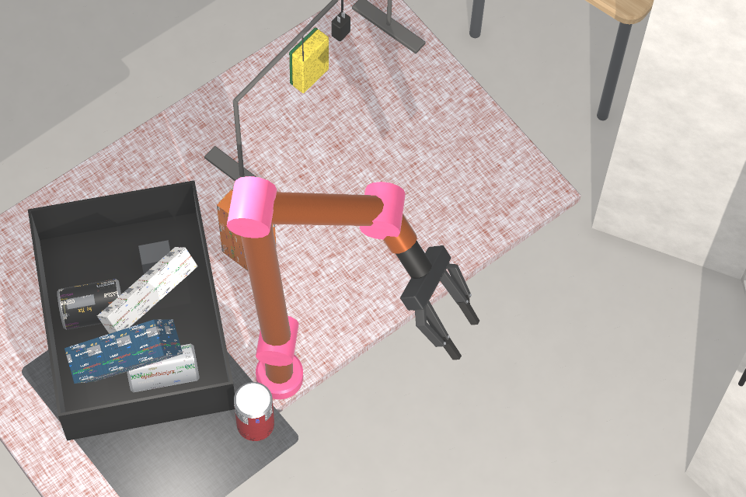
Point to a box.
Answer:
(148, 290)

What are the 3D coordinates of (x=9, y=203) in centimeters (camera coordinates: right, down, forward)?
(-85.2, -10.7, 453.8)

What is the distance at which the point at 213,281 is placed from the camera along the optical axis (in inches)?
133.21

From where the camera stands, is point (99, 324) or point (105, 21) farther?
point (105, 21)

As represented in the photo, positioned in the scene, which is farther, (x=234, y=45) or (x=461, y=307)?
(x=234, y=45)

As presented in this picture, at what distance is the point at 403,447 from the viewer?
429.3cm

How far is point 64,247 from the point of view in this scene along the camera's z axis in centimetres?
353.6

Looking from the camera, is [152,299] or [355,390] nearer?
[152,299]

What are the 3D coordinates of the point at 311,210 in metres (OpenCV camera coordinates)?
(-0.091, -0.057, 2.892)

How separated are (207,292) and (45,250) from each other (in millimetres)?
309

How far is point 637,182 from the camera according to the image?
427.6cm

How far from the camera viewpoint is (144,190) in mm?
3459

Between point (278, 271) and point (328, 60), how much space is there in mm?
691

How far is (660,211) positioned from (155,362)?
146.4 cm

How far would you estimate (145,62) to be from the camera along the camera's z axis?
4.712 m

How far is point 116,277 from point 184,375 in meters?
0.255

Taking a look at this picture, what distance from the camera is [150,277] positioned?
3.413 m

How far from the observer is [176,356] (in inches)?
132.92
